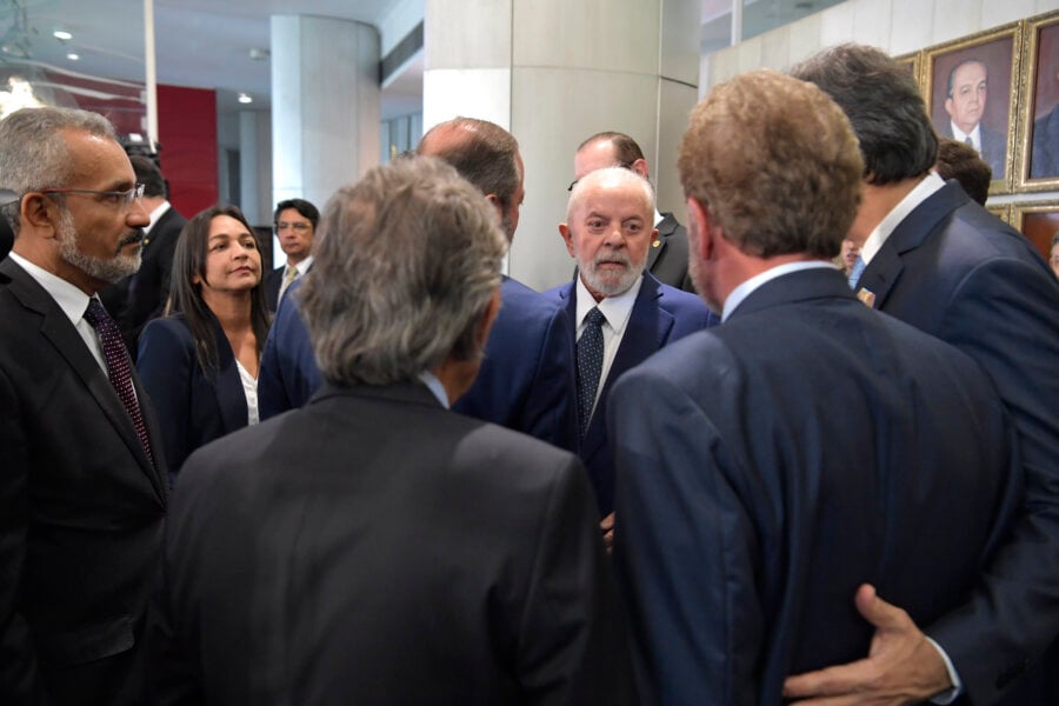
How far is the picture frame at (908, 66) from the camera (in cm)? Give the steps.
Endpoints: (895, 58), (920, 86)
Actual size: about 22.3 cm
Size in pixels = sqrt((920 - 895)^2 + (86 - 58)^2) = 38 px
Focal length: about 880 px
Distance = focal length * actual size / size in pixels = 880 * 22.3 / 38 = 516.4 cm
